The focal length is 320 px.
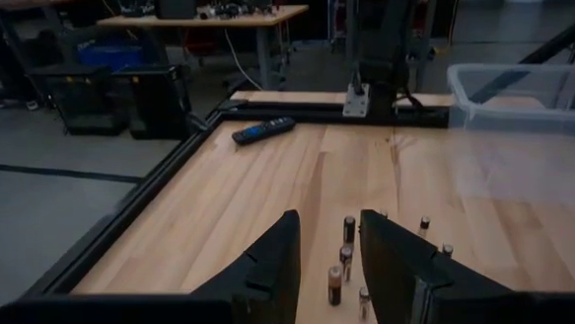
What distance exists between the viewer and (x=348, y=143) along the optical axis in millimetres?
629

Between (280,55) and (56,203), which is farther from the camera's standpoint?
(280,55)

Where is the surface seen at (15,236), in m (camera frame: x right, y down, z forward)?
(-1.452, 0.398, 1.714)

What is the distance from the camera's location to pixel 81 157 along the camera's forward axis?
2395mm

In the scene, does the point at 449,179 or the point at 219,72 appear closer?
the point at 449,179

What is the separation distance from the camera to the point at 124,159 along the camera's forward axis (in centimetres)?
231.9

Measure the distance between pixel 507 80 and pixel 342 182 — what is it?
32.1cm

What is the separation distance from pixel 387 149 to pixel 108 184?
199.7cm

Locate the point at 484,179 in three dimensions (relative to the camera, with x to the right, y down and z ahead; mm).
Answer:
(284, 25, 449)

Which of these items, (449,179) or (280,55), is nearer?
(449,179)

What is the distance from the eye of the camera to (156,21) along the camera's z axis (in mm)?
2681

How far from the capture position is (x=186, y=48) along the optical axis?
3.323m

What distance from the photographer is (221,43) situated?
10.585ft

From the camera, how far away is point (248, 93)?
2.880 feet

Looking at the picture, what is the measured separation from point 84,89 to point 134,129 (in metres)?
0.476

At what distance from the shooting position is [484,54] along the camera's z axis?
3245mm

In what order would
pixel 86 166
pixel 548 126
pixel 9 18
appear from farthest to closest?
1. pixel 9 18
2. pixel 86 166
3. pixel 548 126

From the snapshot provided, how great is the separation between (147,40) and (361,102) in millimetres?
2947

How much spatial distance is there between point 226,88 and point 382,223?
3.316 metres

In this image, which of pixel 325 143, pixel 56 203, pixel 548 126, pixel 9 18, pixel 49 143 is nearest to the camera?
pixel 548 126

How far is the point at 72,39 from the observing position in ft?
9.799

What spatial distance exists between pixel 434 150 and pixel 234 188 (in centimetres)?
37.0

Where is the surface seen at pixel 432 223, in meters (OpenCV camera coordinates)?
(0.200, 0.085, 0.430)
